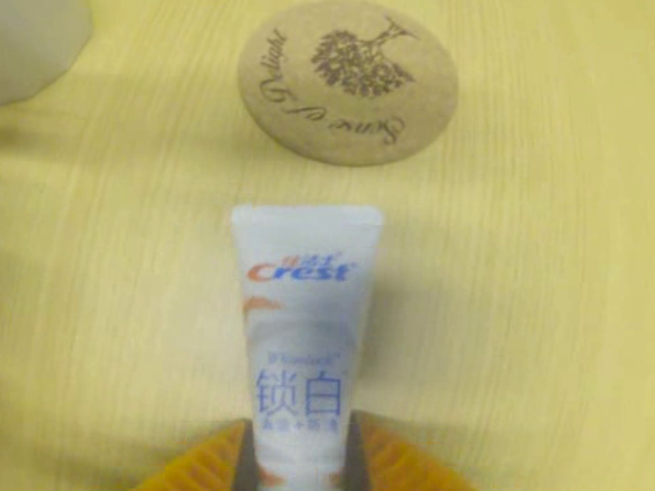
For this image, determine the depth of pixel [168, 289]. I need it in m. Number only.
0.150
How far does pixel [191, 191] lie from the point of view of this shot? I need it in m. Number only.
0.157
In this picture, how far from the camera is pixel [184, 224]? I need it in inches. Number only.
6.1
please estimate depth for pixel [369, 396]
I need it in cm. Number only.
14.7
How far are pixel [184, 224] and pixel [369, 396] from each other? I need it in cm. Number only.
9.4
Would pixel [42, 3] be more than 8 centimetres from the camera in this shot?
Yes.
